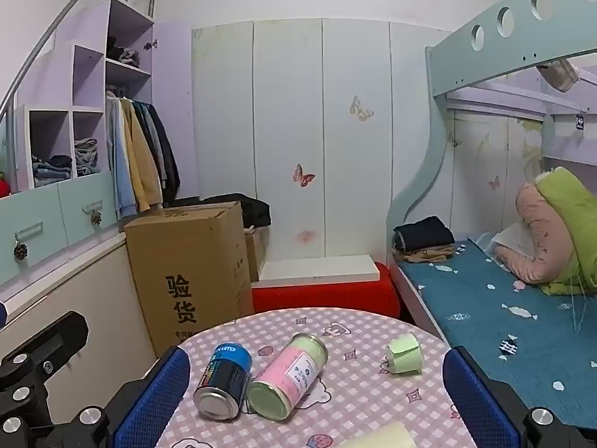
[request] What width must the gripper clear to close on the small green paper box at pixel (402, 353)?
[reply] The true width of the small green paper box at pixel (402, 353) is 5.7 centimetres.
[request] which of the dark blue can at pixel (224, 380) and the bunk bed at pixel (548, 328) does the camera see from farther away
[reply] Of the dark blue can at pixel (224, 380) and the bunk bed at pixel (548, 328), the more remote from the camera is the bunk bed.
[request] In the actual world, the bunk bed at pixel (548, 328) is how far from the cardboard box at pixel (192, 266)?
[reply] The segment joining the bunk bed at pixel (548, 328) and the cardboard box at pixel (192, 266) has a length of 143.1 centimetres.
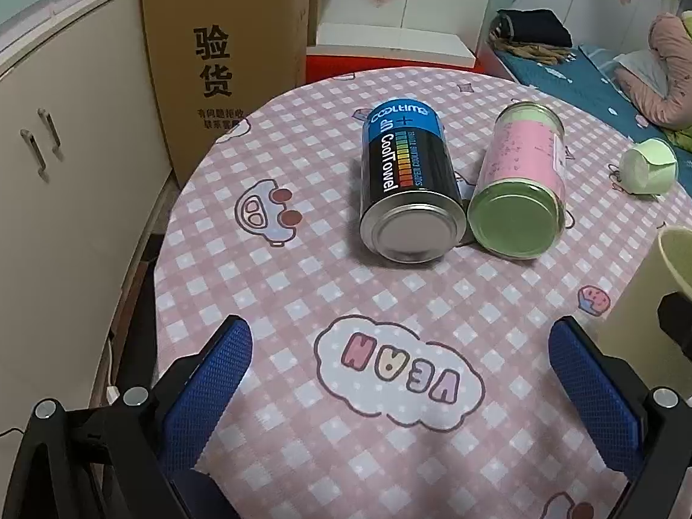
[request] What width must the gripper clear to close on the black-and-blue can at pixel (406, 182)?
[reply] The true width of the black-and-blue can at pixel (406, 182) is 5.9 centimetres.
[request] which of the cardboard box at pixel (222, 52) and the black-and-blue can at pixel (406, 182) does the camera see from farther away
[reply] Of the cardboard box at pixel (222, 52) and the black-and-blue can at pixel (406, 182), the more remote from the camera is the cardboard box.
[request] In the actual world, the pink checked tablecloth at pixel (337, 426) is how far from the pink-and-green can at pixel (521, 185)?
[reply] The segment joining the pink checked tablecloth at pixel (337, 426) and the pink-and-green can at pixel (521, 185) has a length of 17.9 centimetres.
